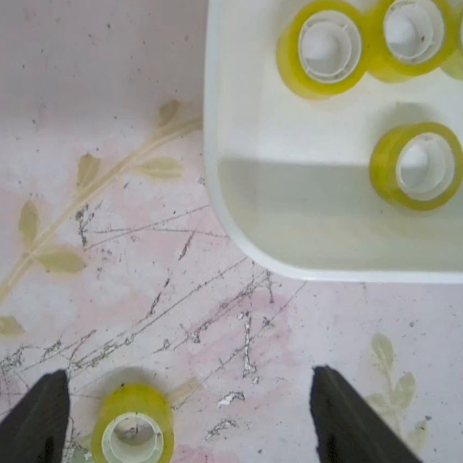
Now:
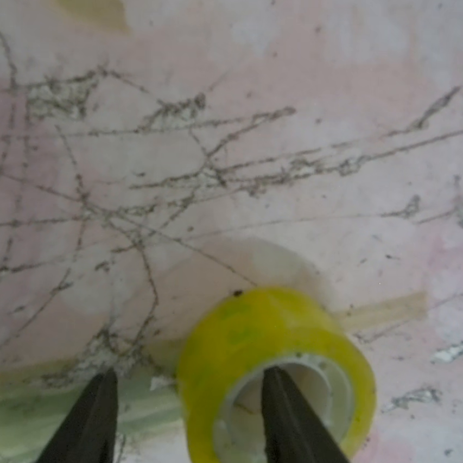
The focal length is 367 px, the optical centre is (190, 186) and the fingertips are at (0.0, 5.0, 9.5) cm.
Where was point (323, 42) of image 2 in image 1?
[95, 303]
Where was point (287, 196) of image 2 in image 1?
[108, 361]
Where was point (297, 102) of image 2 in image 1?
[95, 327]
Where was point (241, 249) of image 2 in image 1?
[98, 388]
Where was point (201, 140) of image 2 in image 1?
[64, 355]
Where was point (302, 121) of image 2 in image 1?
[100, 332]
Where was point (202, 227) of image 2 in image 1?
[79, 386]
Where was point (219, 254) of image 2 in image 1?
[90, 394]
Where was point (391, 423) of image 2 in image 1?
[214, 444]
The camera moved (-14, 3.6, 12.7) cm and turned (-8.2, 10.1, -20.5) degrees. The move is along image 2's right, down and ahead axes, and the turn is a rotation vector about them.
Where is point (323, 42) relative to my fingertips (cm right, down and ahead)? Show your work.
In image 1: (95, 303)
Lens distortion: small
Without the rotation = (95, 303) rotated by (8.2, -10.1, 20.5) degrees = (-1, 201)
Shift in x = -1 − 323 = -324 px
Pixels from centre = -1 − 190 = -191 px
Depth = (focal length × move right − pixels from centre × move ahead) ÷ shift = (367 × (-14) − (-191) × 12.7) ÷ (-324) = (-5138 − (-2425.7)) ÷ (-324) = -2712.3 ÷ (-324) = 8.4 cm
Right of the camera ≈ 3.0 cm
Down from the camera ≈ -3.1 cm
Offset = (right, down, depth) − fingertips = (3.0, -3.1, 8.4) − (0.0, 5.0, 9.5) = (3.0, -8.1, -1.1) cm
Between the fingers? no
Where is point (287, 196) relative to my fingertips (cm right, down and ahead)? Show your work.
In image 1: (108, 361)
Lens distortion: small
Without the rotation = (108, 361) rotated by (8.2, -10.1, 20.5) degrees = (-6, 260)
Shift in x = -6 − 287 = -293 px
Pixels from centre = -6 − 190 = -196 px
Depth = (focal length × move right − pixels from centre × move ahead) ÷ shift = (367 × (-14) − (-196) × 12.7) ÷ (-293) = (-5138 − (-2489.2)) ÷ (-293) = -2648.8 ÷ (-293) = 9.0 cm
Right of the camera = (x − centre x) × depth ÷ focal length = (287 − 190) × 9.0 ÷ 367 = 2.4 cm
Down from the camera = (y − centre y) × depth ÷ focal length = (196 − 186) × 9.0 ÷ 367 = 0.2 cm
Offset = (right, down, depth) − fingertips = (2.4, 0.2, 9.0) − (0.0, 5.0, 9.5) = (2.4, -4.8, -0.5) cm
Between the fingers? no
